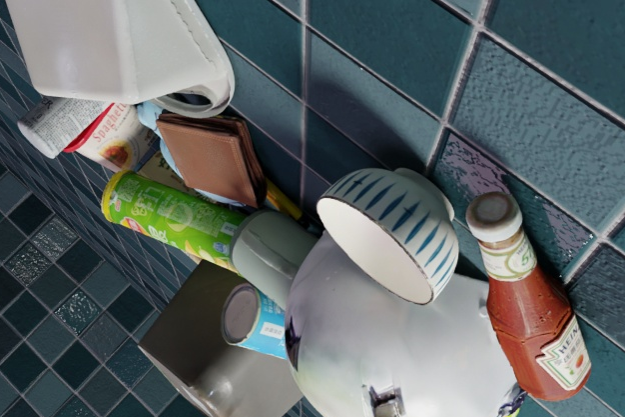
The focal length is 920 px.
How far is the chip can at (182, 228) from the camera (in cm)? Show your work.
Opposite edges: (103, 192), (232, 241)
Actual size across the view ≈ 17.0 cm
Size in pixels = √((232 - 103)² + (241 - 192)²) = 138 px
Depth = focal length · actual size / size in pixels = 920 · 17.0 / 138 = 113.3 cm
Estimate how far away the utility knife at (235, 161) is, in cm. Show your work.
Opposite edges: (162, 117), (308, 218)
Actual size across the view ≈ 19.7 cm
Size in pixels = √((308 - 162)² + (218 - 117)²) = 178 px
Depth = focal length · actual size / size in pixels = 920 · 19.7 / 178 = 101.8 cm
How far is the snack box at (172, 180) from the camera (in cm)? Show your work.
Opposite edges: (143, 164), (200, 260)
Actual size across the view ≈ 15.8 cm
Size in pixels = √((200 - 143)² + (260 - 164)²) = 112 px
Depth = focal length · actual size / size in pixels = 920 · 15.8 / 112 = 129.8 cm
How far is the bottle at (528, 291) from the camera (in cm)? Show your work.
Opposite edges: (477, 196), (566, 399)
Actual size across the view ≈ 15.9 cm
Size in pixels = √((566 - 477)² + (399 - 196)²) = 222 px
Depth = focal length · actual size / size in pixels = 920 · 15.9 / 222 = 65.9 cm
